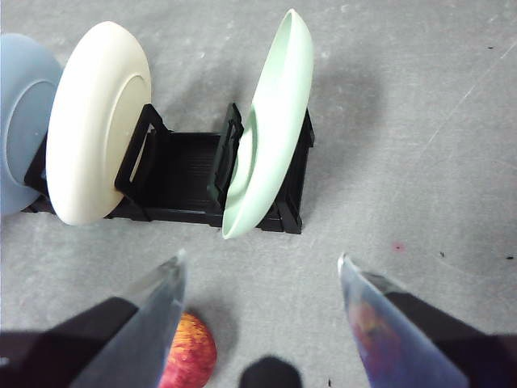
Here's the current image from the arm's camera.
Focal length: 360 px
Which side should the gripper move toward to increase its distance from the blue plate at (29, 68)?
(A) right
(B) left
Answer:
(A)
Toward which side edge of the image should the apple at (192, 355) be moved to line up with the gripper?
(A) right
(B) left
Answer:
(A)
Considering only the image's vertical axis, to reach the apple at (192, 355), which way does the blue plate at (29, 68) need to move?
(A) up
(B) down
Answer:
(B)
